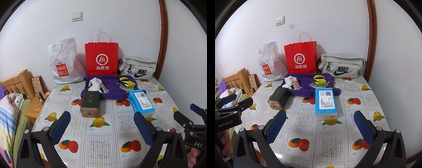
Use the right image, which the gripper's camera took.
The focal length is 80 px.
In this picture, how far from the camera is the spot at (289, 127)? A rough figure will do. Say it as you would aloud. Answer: Thirty centimetres.
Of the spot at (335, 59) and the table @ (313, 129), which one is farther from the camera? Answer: The spot at (335, 59).
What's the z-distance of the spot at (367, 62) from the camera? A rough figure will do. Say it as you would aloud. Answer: Sixty-five centimetres.
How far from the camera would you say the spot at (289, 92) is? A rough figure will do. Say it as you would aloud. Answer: Forty-four centimetres.
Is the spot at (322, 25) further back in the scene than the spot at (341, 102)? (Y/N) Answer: Y.
